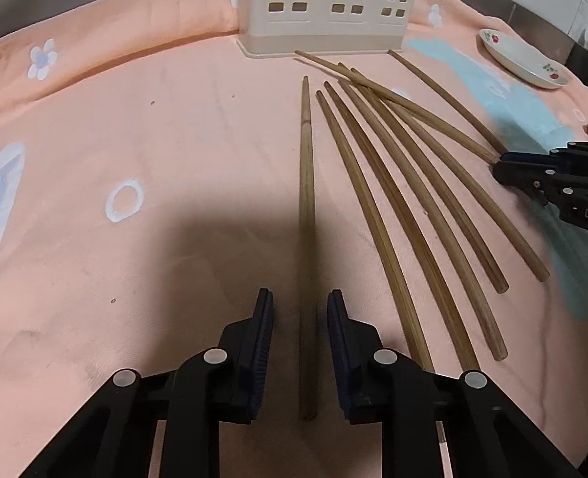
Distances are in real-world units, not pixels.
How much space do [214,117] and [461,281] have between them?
0.189 m

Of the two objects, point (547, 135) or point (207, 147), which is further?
point (547, 135)

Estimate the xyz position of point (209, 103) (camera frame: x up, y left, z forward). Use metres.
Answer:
(0.100, 0.064, 0.204)

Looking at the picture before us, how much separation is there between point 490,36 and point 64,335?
26.80 inches

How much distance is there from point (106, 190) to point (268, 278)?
113 millimetres

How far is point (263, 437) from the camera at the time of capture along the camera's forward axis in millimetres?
98

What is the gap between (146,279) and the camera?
0.423ft

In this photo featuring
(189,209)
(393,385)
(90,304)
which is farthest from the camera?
(189,209)

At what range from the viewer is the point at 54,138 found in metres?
0.181

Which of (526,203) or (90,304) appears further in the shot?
(526,203)

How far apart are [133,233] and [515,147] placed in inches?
12.31

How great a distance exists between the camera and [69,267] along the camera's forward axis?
12.7 cm

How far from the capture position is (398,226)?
15.5 cm

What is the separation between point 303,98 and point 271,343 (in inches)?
7.00

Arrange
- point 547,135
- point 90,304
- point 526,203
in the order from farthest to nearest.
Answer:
point 547,135 → point 526,203 → point 90,304

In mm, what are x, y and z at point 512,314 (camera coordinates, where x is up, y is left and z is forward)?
(-44, -120, 131)

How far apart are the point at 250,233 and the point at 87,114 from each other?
0.191m

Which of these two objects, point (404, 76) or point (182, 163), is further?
point (404, 76)

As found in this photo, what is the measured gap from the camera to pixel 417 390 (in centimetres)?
6.5

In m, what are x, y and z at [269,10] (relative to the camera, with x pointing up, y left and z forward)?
(0.205, 0.024, 0.215)

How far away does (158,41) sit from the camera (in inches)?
9.63

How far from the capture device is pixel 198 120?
0.192 metres

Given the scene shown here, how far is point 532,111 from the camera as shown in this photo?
27.1 cm
